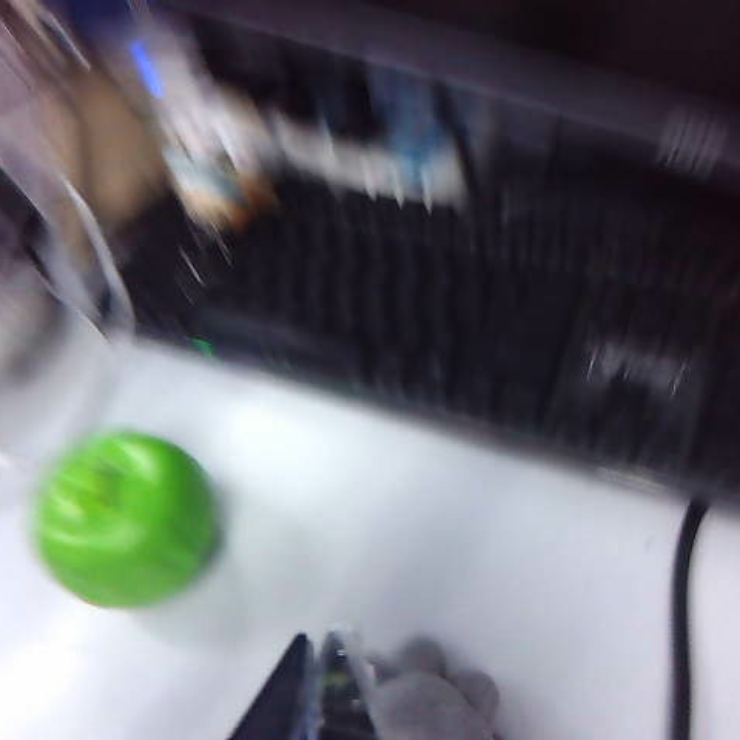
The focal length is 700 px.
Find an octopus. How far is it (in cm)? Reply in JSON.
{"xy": [429, 706], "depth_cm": 27.6}
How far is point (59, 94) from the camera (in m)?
0.414
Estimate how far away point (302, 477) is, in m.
0.387
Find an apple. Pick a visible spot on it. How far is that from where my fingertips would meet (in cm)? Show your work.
Where the fingertips would meet: pixel (314, 640), depth ~ 9.6 cm
Apple: pixel (125, 518), depth ~ 30.8 cm
Ahead = object depth - fingertip depth = 30.8 - 9.6 = 21.2 cm
Right of the fingertips ~ -10.3 cm
Down from the fingertips ~ 2.9 cm
Straight-line distance = sqrt(ahead**2 + right**2 + down**2) = sqrt(21.2**2 + (-10.3)**2 + 2.9**2) = 23.7 cm
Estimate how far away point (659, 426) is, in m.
0.333
